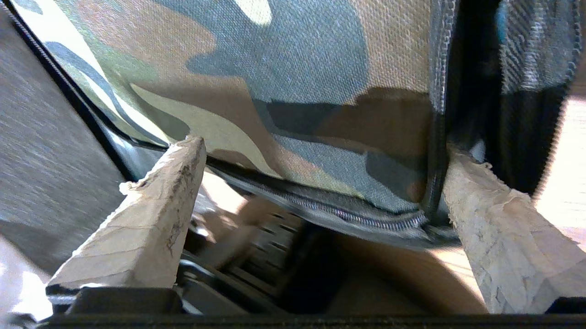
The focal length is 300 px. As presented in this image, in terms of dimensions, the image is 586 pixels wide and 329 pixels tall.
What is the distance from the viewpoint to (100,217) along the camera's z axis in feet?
2.152

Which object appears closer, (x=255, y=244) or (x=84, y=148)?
(x=255, y=244)

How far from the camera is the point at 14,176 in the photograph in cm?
52.5

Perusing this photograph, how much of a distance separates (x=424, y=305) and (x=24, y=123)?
0.737 metres

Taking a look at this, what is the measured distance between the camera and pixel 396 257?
1.393ft

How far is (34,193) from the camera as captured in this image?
55.3 centimetres

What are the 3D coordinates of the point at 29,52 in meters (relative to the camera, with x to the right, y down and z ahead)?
(-0.461, -0.197, 0.505)

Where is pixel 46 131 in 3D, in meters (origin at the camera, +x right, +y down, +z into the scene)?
(-0.467, -0.065, 0.547)

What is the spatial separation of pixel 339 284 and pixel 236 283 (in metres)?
0.146

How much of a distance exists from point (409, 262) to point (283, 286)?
191 millimetres

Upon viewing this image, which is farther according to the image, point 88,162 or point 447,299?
point 88,162

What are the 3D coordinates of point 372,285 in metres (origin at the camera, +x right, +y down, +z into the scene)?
(0.112, 0.171, 0.420)

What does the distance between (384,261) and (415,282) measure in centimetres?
5.6

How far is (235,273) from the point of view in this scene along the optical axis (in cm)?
37.8

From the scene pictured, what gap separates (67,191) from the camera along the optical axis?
1.952 ft

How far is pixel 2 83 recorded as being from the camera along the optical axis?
19.21 inches

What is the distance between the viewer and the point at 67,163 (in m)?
0.584

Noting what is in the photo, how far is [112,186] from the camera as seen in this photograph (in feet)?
2.179

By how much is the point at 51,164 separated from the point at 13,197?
0.267ft

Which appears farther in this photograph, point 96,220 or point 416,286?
point 96,220

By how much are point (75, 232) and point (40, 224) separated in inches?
2.65
